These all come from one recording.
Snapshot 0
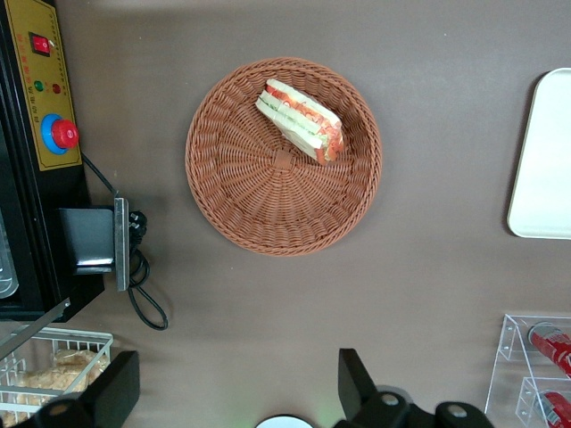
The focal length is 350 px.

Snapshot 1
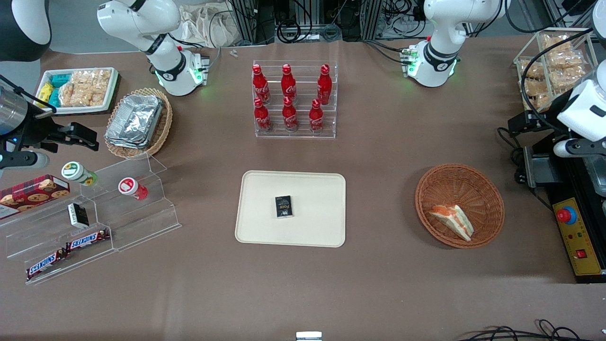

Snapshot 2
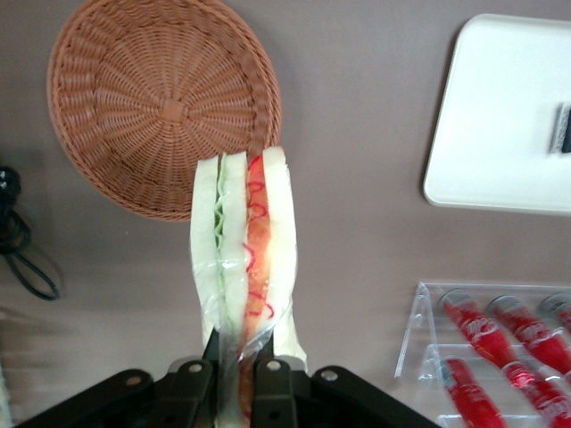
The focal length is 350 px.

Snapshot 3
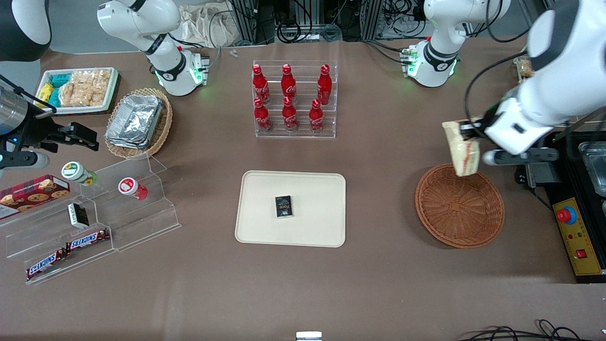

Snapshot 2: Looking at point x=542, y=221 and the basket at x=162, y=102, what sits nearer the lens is the basket at x=162, y=102.
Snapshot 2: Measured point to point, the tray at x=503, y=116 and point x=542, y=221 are 20 cm apart.
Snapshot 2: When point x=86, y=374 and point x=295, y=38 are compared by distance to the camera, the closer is point x=295, y=38.
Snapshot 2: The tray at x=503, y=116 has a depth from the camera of 51 cm.
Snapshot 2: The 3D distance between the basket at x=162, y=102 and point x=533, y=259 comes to 66 cm.
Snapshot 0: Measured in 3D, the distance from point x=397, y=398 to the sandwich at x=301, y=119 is 39 cm.
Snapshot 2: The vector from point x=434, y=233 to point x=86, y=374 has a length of 69 cm.
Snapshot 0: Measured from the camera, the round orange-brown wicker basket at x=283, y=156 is 54 cm away.
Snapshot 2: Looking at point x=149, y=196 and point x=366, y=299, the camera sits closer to point x=149, y=196.
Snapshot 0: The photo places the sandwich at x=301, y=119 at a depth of 45 cm.
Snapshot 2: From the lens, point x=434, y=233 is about 58 cm away.
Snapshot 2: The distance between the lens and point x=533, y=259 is 61 cm.
